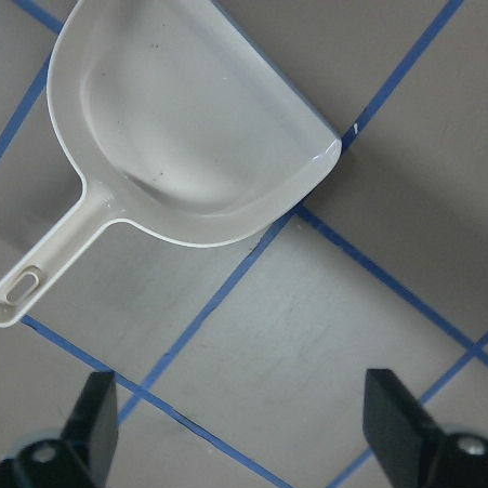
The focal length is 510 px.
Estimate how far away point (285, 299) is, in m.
0.47
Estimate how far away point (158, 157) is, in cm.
43.1
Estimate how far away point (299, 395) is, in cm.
50.4
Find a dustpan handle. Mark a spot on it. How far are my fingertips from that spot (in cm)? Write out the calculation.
Where the fingertips would meet: pixel (240, 381), depth ≈ 15.9 cm
Dustpan handle: pixel (83, 222), depth ≈ 40.1 cm
Forward = object depth − fingertip depth = 40.1 − 15.9 = 24.2 cm
Right of the fingertips ≈ -10.7 cm
Down from the fingertips ≈ -6.7 cm
Total distance = √(forward² + right² + down²) = √(24.2² + (-10.7)² + (-6.7)²) = 27.3 cm
